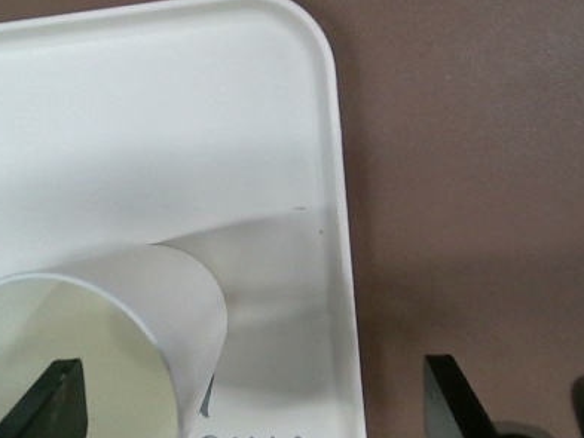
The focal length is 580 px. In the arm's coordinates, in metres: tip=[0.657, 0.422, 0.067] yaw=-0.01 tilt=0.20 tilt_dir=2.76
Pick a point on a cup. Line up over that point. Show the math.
Cup: pixel (141, 314)
Spot straight below the gripper: (293, 299)
Error right in the image ≈ -0.026 m
Error up in the image ≈ 0.019 m (measured parallel to the ground, though from here the point appears below the landing spot)
Image right, in the arm's axes = (cos(yaw), sin(yaw)) = (cos(-0.01), sin(-0.01)) = (1.000, -0.010)
Image up, in the arm's axes = (-sin(yaw), cos(yaw)) = (0.010, 1.000)
Move = error right · image right + error up · image up = -0.026 · (1.000, -0.010) + 0.019 · (0.010, 1.000) = (-0.026, 0.019) m
New position = tip + move = (0.657, 0.422) + (-0.026, 0.019) = (0.631, 0.441) m
Distance to move = √((-0.026)² + 0.019²) = 0.032 m
Lined up before moving (within 0.02 m)? 0.032 ≥ 0.02, so no
